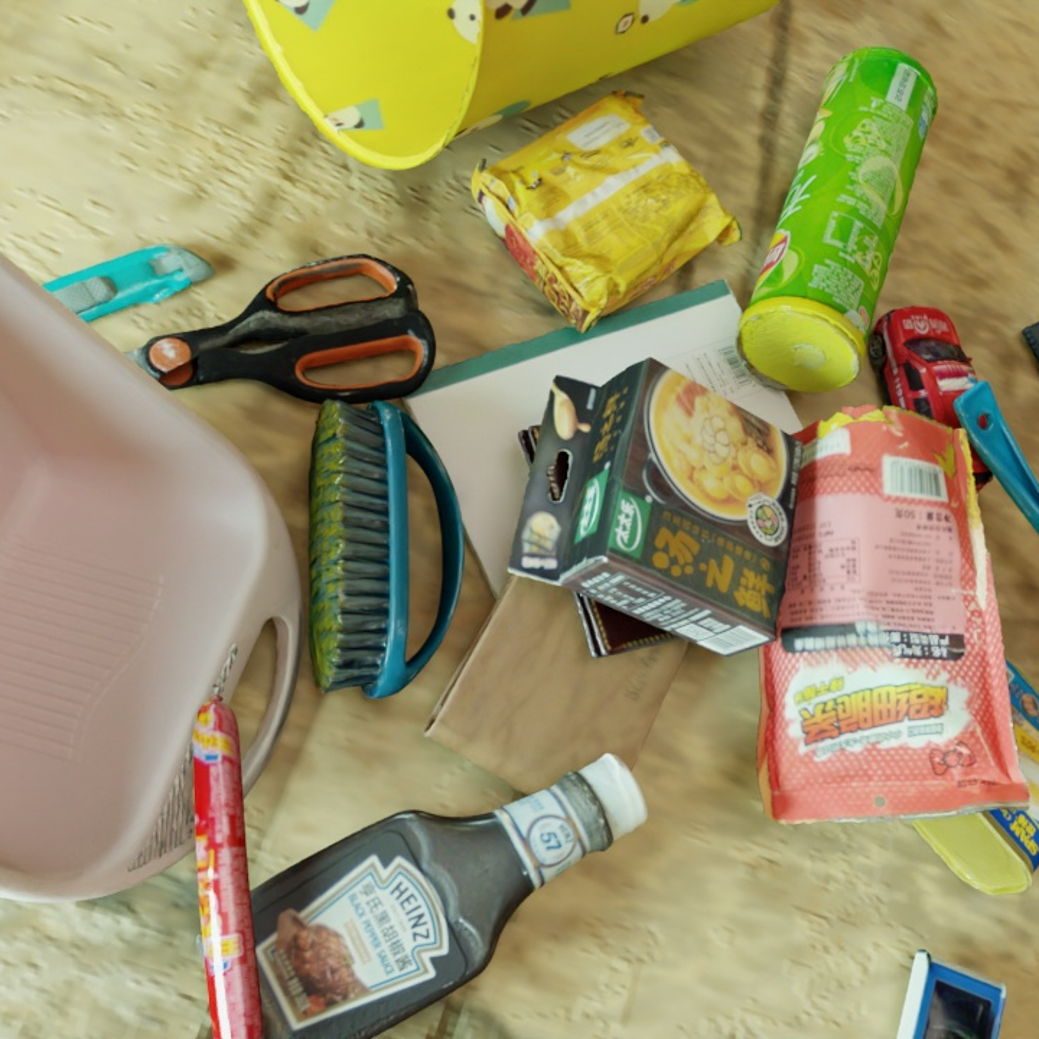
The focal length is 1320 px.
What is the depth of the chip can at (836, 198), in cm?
76.4
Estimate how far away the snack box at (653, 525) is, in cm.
64.3
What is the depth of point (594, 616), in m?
0.657
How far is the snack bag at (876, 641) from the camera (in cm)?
66.7
